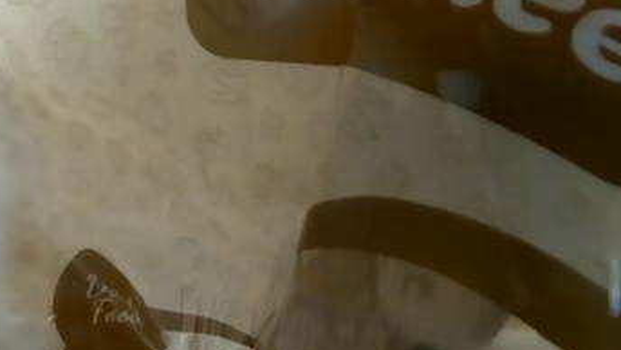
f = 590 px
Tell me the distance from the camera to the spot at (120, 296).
27.9 cm.
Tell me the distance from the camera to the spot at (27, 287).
27.3 cm.
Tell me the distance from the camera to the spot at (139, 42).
28.2 cm.
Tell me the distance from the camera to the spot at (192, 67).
28.8 cm.
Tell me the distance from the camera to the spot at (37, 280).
27.4 cm.
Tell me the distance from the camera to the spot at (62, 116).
27.5 cm.
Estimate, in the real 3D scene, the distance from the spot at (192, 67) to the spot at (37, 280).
12.7 cm.
